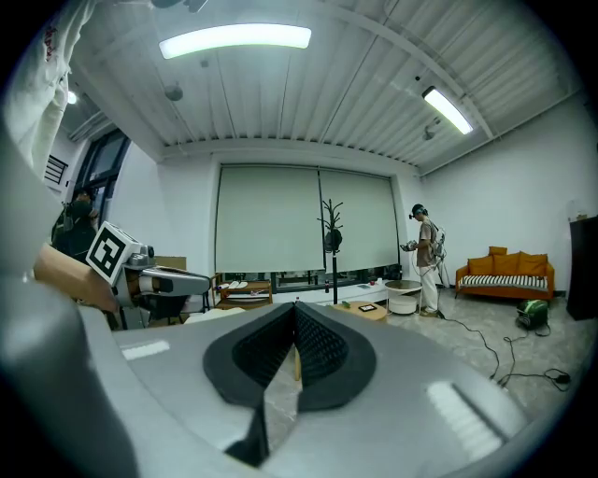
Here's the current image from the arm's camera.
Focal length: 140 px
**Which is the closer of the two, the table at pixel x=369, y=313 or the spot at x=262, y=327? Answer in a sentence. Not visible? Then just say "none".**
When the table at pixel x=369, y=313 and the spot at x=262, y=327 are compared by distance to the camera, the closer is the spot at x=262, y=327.

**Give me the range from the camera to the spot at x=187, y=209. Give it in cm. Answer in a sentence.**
The depth of the spot at x=187, y=209 is 177cm.

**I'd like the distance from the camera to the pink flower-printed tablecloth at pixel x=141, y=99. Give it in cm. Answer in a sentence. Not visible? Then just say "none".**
none

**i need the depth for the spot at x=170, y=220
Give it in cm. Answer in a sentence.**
The spot at x=170, y=220 lies at roughly 170cm from the camera.

